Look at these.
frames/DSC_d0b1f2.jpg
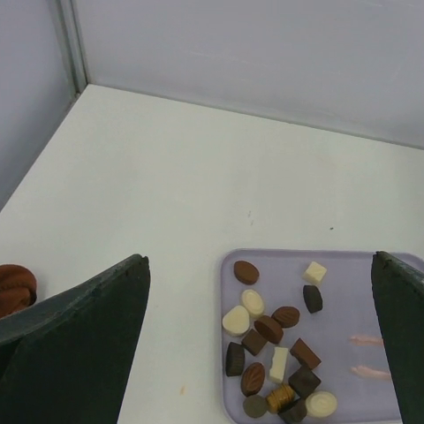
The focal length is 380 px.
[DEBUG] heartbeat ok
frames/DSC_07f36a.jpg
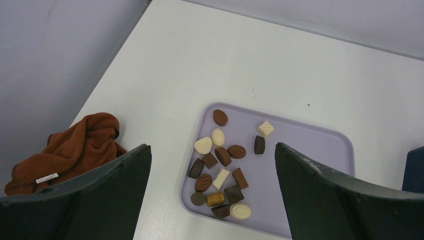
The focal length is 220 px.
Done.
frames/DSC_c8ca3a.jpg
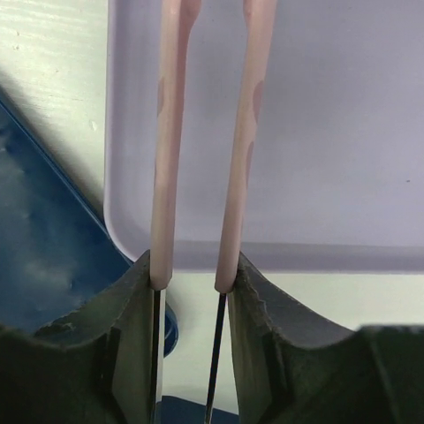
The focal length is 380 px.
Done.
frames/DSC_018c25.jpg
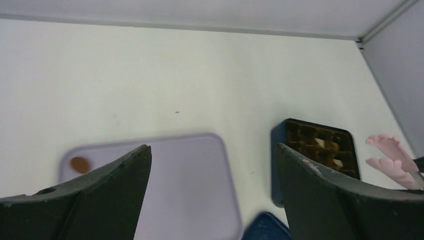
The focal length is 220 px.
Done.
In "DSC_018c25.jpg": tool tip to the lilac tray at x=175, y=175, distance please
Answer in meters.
About 0.294 metres
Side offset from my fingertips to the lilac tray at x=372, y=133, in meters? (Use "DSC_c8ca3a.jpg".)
Right by 0.085 metres
